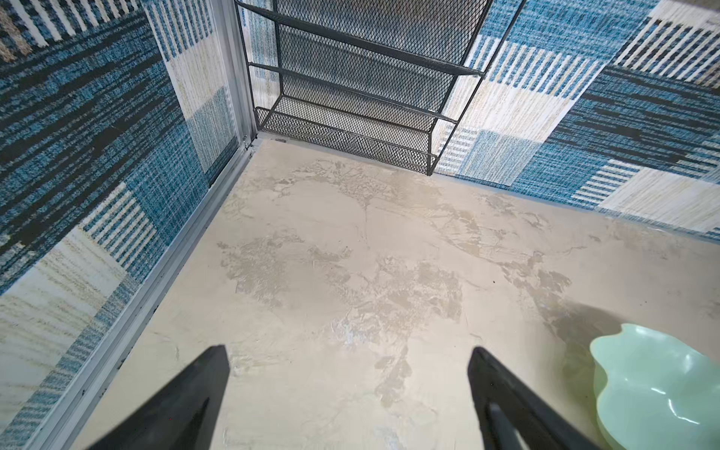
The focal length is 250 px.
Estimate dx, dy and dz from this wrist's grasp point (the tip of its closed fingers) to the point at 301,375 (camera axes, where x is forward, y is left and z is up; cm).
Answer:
(21.9, 5.6, -13.1)

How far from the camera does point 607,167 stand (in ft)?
1.759

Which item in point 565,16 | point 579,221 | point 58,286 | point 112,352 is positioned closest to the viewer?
point 58,286

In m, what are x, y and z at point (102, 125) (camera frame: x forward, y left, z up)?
(0.289, 0.280, 0.099)

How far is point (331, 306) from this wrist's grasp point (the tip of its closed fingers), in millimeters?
284

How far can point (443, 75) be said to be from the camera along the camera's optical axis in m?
0.455

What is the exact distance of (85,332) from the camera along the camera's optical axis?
0.322 m

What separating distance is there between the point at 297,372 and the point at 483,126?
21.24 inches

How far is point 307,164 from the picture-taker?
546 millimetres

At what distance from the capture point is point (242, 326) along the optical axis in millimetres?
337

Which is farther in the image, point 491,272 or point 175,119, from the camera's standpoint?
point 491,272

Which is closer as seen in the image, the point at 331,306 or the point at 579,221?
the point at 331,306

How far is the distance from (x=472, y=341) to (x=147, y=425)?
40.0cm

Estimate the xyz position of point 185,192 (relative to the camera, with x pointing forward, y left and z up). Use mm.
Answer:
(458, 293, 42)

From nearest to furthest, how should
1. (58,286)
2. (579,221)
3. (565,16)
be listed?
(58,286) → (565,16) → (579,221)

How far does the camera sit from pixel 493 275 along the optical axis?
43.7cm

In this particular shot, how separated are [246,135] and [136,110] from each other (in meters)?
0.278

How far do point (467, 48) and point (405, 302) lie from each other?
397mm

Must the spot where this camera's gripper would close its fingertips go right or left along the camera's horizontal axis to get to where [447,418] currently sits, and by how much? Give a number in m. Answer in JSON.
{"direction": "right", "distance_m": 0.124}

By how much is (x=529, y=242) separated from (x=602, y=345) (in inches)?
8.01

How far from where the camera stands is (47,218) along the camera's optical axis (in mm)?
254

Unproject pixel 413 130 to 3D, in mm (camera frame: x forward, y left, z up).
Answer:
(519, -137, 169)

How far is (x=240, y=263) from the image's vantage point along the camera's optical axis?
15.37 inches

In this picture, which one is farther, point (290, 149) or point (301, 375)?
point (290, 149)

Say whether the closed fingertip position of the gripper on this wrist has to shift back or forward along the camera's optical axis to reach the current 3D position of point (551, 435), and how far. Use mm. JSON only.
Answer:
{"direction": "back", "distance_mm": 36}

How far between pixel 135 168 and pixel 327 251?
0.291m

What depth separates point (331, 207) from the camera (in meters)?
0.481
